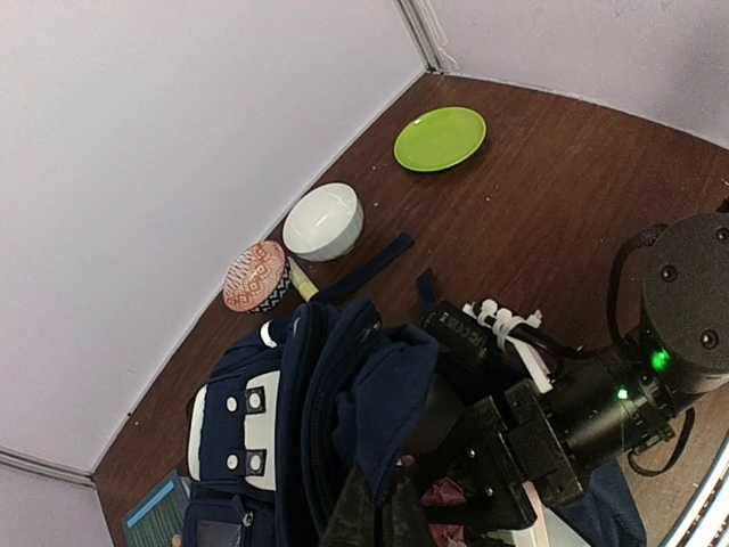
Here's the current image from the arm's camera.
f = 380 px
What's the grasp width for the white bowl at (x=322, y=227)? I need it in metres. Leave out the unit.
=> 0.118
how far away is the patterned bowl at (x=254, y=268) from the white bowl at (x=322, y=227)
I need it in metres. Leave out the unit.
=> 0.145
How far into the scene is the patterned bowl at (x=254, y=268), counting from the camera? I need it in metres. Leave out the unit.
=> 0.582
